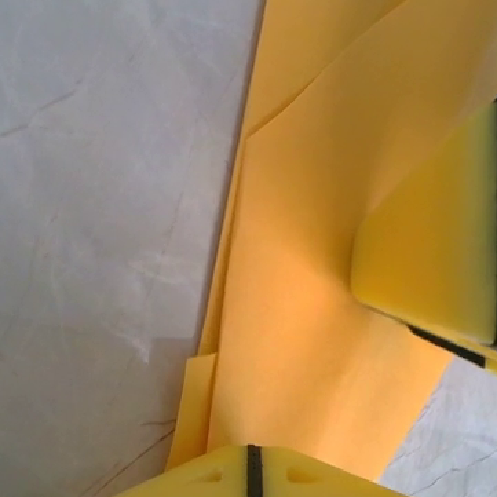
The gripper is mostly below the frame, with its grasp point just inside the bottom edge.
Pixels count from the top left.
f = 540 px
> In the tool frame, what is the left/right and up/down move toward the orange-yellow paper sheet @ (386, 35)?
1.1 inches right, then 2.7 inches up
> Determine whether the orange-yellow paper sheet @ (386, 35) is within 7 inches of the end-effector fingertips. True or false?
true
